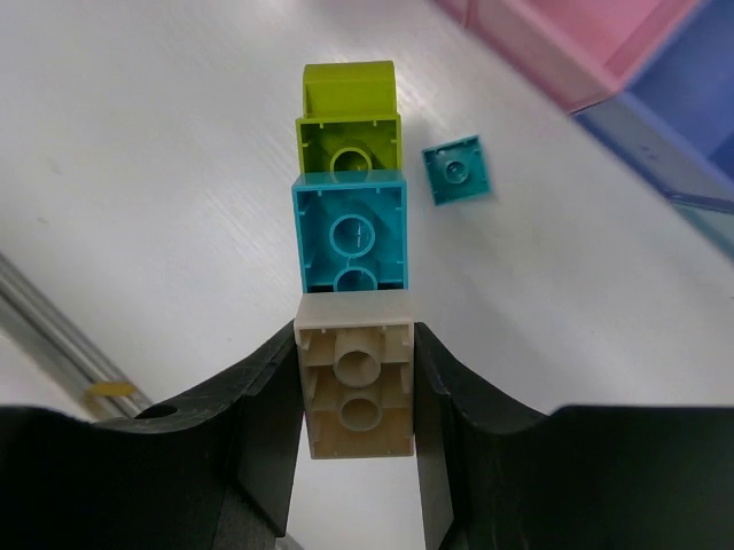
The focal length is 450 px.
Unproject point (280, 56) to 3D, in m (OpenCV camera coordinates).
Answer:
(-0.057, -0.127, 0.263)

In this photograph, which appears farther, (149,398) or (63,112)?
(149,398)

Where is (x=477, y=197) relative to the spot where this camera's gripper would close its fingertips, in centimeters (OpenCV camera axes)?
(6.5, -6.3, 11.6)

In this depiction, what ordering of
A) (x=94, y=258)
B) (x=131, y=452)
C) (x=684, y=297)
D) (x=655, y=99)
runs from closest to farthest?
1. (x=131, y=452)
2. (x=655, y=99)
3. (x=684, y=297)
4. (x=94, y=258)

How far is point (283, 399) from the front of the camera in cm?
10.5

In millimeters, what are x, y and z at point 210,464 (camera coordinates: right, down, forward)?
(-23, 26, 61)

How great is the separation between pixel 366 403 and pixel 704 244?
0.231m

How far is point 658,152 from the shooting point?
0.196 metres

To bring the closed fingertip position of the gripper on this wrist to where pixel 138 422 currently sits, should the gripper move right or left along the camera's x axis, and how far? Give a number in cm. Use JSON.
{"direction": "left", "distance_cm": 3.0}

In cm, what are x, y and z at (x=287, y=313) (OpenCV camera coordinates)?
(-6.0, 2.8, 30.1)

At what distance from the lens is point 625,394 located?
0.279m

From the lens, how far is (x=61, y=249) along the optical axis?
317 millimetres

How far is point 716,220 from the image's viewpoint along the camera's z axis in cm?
21.7

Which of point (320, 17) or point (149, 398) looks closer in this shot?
point (320, 17)

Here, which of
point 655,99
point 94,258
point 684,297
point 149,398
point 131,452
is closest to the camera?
point 131,452

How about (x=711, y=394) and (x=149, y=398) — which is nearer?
(x=711, y=394)

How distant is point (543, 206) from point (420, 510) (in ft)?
0.749

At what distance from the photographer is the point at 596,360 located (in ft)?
0.908

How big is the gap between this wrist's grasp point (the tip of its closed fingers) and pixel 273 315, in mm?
167

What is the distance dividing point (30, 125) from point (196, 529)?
0.341 m

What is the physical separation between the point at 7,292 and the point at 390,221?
34.5cm

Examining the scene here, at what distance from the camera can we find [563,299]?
271 millimetres

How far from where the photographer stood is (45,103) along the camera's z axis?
11.52 inches

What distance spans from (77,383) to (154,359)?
0.238ft

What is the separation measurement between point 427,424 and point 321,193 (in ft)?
0.238

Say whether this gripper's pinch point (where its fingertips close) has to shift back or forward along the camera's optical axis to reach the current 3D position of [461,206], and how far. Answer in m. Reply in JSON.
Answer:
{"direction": "forward", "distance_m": 0.119}

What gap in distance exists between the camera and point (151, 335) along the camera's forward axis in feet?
1.057
